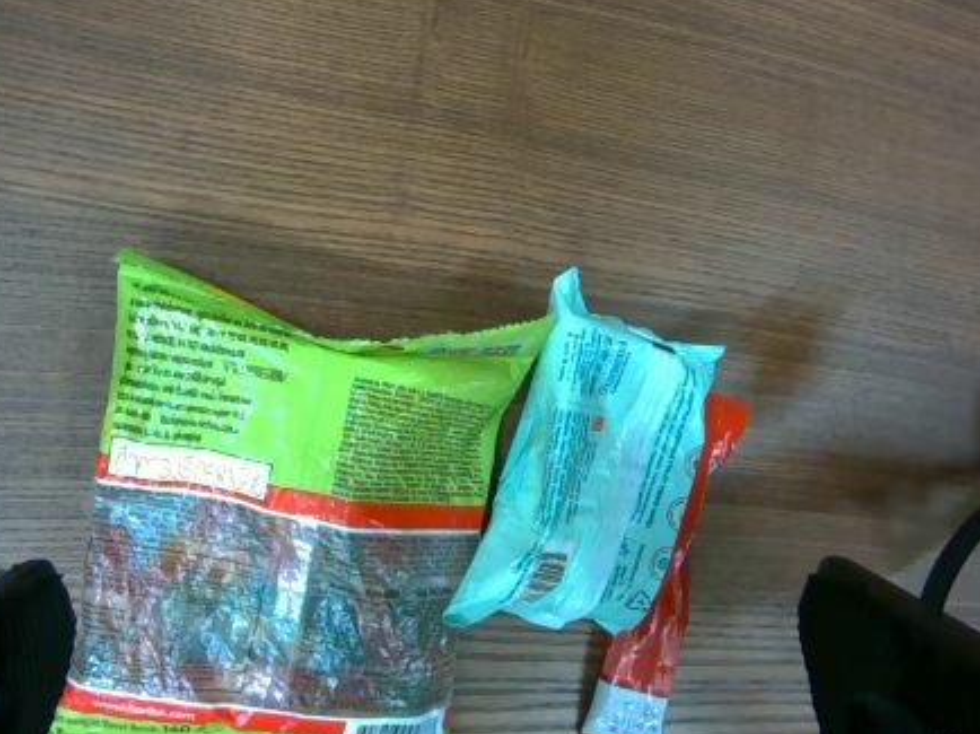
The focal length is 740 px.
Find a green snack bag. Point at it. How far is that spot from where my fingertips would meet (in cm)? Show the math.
Where the fingertips would meet: pixel (434, 600), depth ≈ 9.5 cm
Green snack bag: pixel (294, 461), depth ≈ 23.0 cm
Ahead = object depth - fingertip depth = 23.0 - 9.5 = 13.5 cm
Right of the fingertips ≈ -4.5 cm
Down from the fingertips ≈ 0.4 cm
Straight-line distance = √(ahead² + right² + down²) = √(13.5² + (-4.5)² + 0.4²) = 14.2 cm
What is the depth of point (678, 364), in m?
0.26
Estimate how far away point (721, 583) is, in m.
0.31
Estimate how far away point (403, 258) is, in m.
0.27
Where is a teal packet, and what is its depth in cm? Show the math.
Pixel: (570, 563)
Edges: (544, 624), (642, 328)
Apparent size = √((642 - 544)² + (624 - 328)²) = 312 px
Real size ≈ 11.0 cm
Depth = focal length · real size / apparent size = 740 · 11.0 / 312 = 26.1 cm
